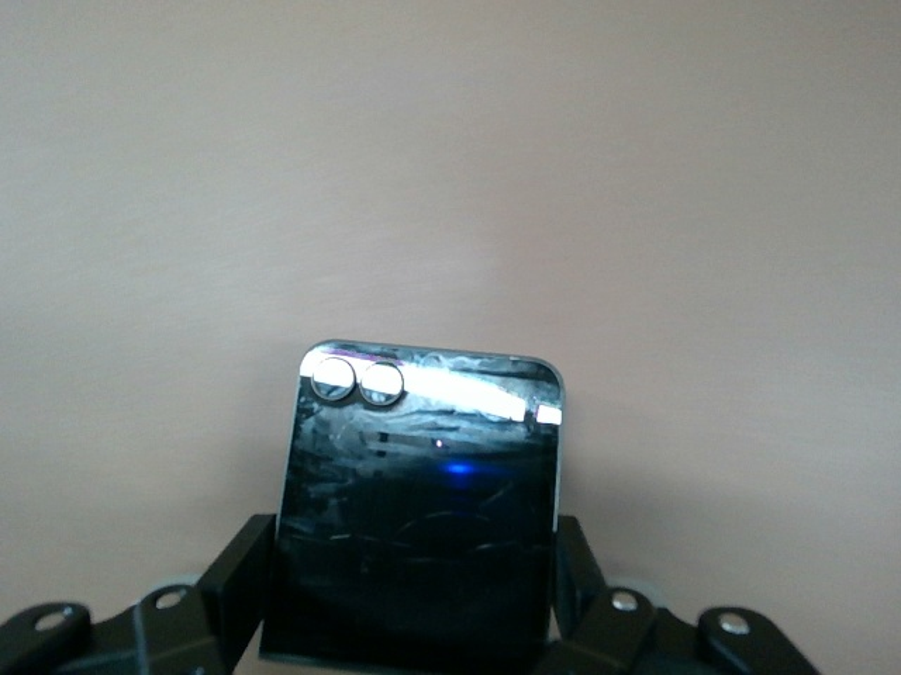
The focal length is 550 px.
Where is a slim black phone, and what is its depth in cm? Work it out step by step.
Position in the image: (417, 516)
Endpoints: (284, 498), (554, 522)
Size in the image = √((554 − 284)² + (522 − 498)²) = 271 px
Real size ≈ 7.3 cm
Depth = focal length × real size / size in the image = 550 × 7.3 / 271 = 14.8 cm
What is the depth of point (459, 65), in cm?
19.0
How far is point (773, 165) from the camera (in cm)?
19.4
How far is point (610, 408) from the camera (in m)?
0.18
